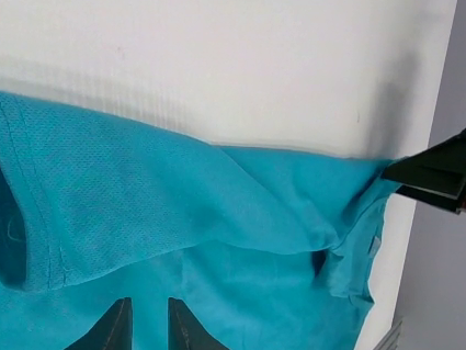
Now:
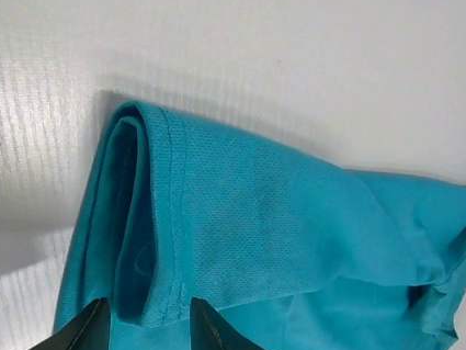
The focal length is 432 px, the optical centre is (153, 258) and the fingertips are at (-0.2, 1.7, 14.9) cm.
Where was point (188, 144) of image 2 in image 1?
[24, 117]
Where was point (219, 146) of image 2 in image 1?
[59, 120]
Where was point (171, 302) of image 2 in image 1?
[53, 266]
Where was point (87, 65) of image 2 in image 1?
out of view
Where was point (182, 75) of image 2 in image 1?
[19, 62]
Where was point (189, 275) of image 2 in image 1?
[66, 241]
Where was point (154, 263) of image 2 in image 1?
[24, 230]
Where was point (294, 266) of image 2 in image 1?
[164, 222]
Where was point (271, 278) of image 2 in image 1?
[145, 235]
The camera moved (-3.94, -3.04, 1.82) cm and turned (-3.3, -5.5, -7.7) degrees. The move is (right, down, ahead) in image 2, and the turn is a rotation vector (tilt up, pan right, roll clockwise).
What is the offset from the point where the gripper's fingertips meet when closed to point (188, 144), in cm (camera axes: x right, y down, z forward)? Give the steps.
Same point in image 1: (24, 117)
Lens distortion: small
With the camera's turn undone = (24, 117) rotated by (3.3, 5.5, 7.7) degrees = (87, 79)
Shift in x = 87 − 188 = -101 px
Pixels from centre = 87 − 153 = -66 px
Depth = (focal length × move right − pixels from centre × move ahead) ÷ shift = (432 × (-3.94) − (-66) × 1.82) ÷ (-101) = (-1702.08 − (-120.12)) ÷ (-101) = -1581.96 ÷ (-101) = 15.7 cm
Right of the camera = (x − centre x) × depth ÷ focal length = (188 − 153) × 15.7 ÷ 432 = 1.3 cm
Down from the camera = (y − centre y) × depth ÷ focal length = (144 − 258) × 15.7 ÷ 432 = -4.1 cm
Offset = (right, down, depth) − fingertips = (1.3, -4.1, 15.7) − (-0.2, 1.7, 14.9) = (1.5, -5.8, 0.8) cm
Between the fingers? no
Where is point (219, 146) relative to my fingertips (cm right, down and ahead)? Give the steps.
Same point in image 1: (59, 120)
Lens distortion: small
With the camera's turn undone = (59, 120) rotated by (3.3, 5.5, 7.7) degrees = (121, 86)
Shift in x = 121 − 219 = -98 px
Pixels from centre = 121 − 153 = -32 px
Depth = (focal length × move right − pixels from centre × move ahead) ÷ shift = (432 × (-3.94) − (-32) × 1.82) ÷ (-98) = (-1702.08 − (-58.24)) ÷ (-98) = -1643.84 ÷ (-98) = 16.8 cm
Right of the camera = (x − centre x) × depth ÷ focal length = (219 − 153) × 16.8 ÷ 432 = 2.6 cm
Down from the camera = (y − centre y) × depth ÷ focal length = (146 − 258) × 16.8 ÷ 432 = -4.4 cm
Offset = (right, down, depth) − fingertips = (2.6, -4.4, 16.8) − (-0.2, 1.7, 14.9) = (2.8, -6.1, 1.9) cm
Between the fingers? no
